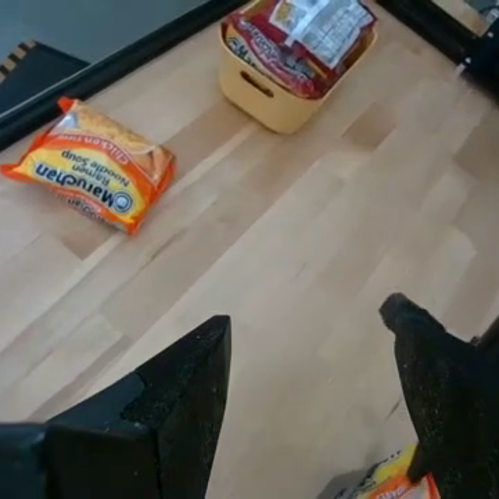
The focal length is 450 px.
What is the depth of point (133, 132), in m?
0.514
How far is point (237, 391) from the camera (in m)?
0.423
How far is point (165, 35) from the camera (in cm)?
57.6
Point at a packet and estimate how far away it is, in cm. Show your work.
Pixel: (101, 167)
Endpoints: (39, 136), (156, 201)
Size in pixels = sqrt((156 - 39)^2 + (201 - 136)^2) = 134 px
Real size ≈ 12.8 cm
Distance = focal length * real size / size in pixels = 450 * 12.8 / 134 = 43.0 cm
